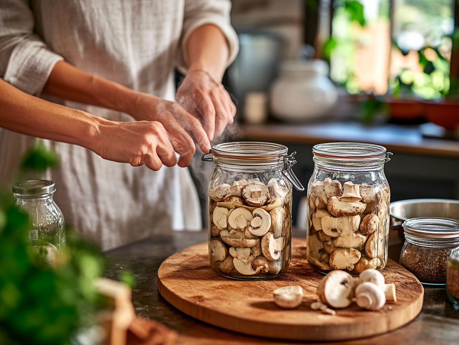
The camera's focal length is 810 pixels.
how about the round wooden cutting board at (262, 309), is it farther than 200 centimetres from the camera no
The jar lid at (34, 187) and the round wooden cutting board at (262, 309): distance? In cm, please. 35.9 centimetres
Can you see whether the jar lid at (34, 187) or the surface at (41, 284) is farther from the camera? the jar lid at (34, 187)
